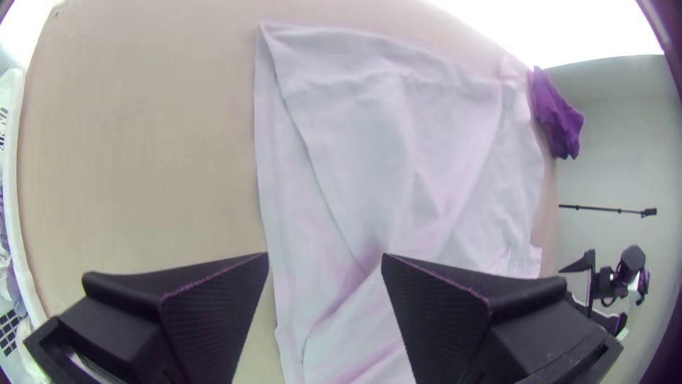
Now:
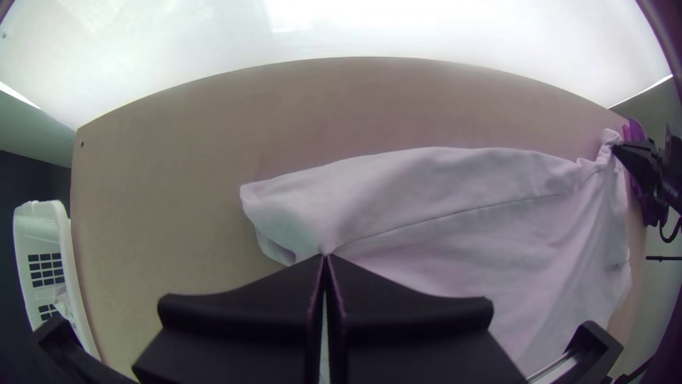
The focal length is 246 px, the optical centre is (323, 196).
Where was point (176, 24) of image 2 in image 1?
out of view
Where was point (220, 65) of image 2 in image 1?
out of view
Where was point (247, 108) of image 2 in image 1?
out of view
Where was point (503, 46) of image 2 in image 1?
out of view
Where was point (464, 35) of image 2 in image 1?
out of view
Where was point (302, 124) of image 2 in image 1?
out of view
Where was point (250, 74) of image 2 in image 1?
out of view
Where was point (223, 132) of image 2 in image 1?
out of view
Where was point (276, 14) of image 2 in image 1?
out of view
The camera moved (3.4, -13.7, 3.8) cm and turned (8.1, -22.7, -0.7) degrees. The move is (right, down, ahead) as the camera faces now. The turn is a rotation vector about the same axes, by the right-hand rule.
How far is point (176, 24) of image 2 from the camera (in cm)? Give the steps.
Same point in image 1: out of view, so can't triangulate
Estimated depth ≈ 27.2 cm
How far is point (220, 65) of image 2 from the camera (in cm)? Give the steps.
Same point in image 1: out of view, so can't triangulate
Estimated depth ≈ 33.0 cm
